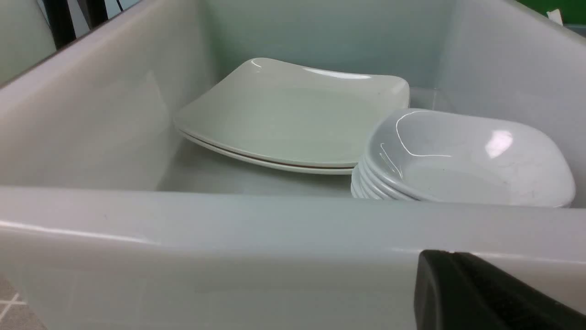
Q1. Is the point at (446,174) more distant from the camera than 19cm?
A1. Yes

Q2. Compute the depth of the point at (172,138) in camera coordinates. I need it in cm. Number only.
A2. 44.9

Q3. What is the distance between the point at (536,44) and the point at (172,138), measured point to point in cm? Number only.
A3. 36.4

